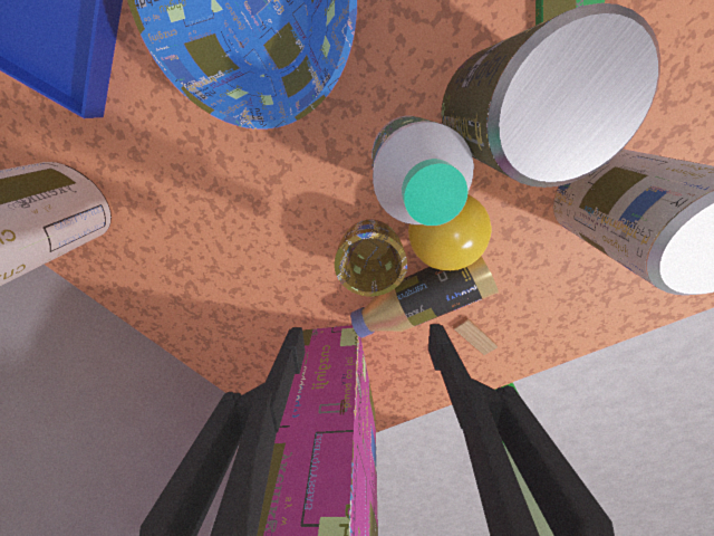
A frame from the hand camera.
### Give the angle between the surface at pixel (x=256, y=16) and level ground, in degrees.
0

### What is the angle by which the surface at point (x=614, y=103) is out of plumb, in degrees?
90

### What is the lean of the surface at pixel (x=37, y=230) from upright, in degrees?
0

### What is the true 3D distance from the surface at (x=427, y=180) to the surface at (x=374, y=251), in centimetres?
16

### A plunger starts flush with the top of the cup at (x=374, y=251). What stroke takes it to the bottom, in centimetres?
5

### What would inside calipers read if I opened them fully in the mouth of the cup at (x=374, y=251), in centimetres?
5

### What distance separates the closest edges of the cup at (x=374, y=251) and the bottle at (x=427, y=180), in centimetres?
3

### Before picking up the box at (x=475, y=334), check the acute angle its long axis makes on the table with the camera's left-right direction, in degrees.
43

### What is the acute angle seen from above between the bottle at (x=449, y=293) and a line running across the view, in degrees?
31

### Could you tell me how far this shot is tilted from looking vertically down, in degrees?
30

